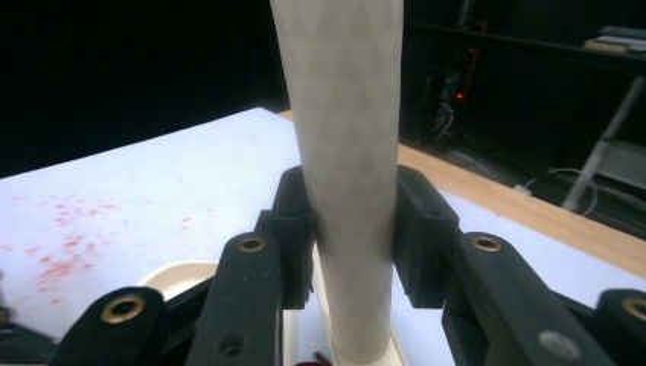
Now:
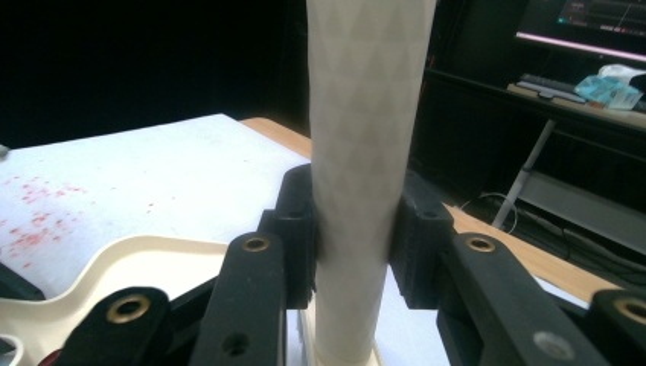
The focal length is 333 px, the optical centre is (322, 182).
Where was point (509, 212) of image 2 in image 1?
[586, 189]
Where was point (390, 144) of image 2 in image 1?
moved
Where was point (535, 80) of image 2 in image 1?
[620, 32]
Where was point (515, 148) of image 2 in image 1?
[591, 116]
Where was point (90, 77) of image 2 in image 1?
[134, 80]
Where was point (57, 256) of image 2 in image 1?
[86, 289]
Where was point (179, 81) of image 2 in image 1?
[218, 76]
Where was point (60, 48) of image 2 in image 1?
[104, 55]
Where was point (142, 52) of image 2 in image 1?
[180, 51]
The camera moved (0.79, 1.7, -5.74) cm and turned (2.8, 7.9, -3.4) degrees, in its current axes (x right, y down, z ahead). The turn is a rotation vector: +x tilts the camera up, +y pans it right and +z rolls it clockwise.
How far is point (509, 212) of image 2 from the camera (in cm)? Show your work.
In image 1: (586, 189)
Lens distortion: small
With the camera's turn undone = (586, 189) rotated by (-2.8, -7.9, 3.4) degrees = (518, 217)
Parallax in x = 518 - 509 = 9 px, too small to triangulate
Depth by eye ≈ 151.0 cm
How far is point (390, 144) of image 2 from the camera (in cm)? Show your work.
In image 1: it moved, so can't triangulate
Depth by eye ≈ 7.2 cm
